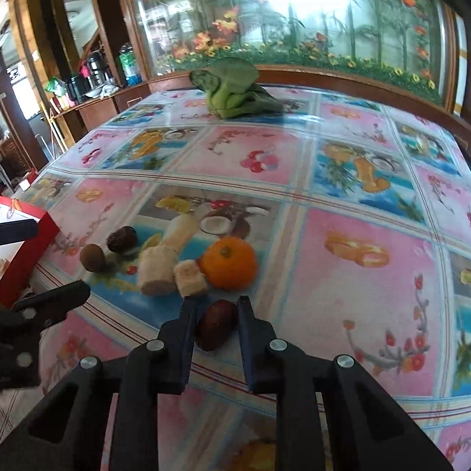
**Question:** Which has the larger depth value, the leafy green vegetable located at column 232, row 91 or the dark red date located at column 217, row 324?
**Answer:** the leafy green vegetable

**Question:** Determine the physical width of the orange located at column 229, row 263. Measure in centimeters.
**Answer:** 3.1 cm

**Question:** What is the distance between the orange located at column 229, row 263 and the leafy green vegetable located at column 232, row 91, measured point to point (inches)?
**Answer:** 11.1 in

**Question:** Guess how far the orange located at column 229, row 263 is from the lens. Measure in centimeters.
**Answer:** 11.9 cm

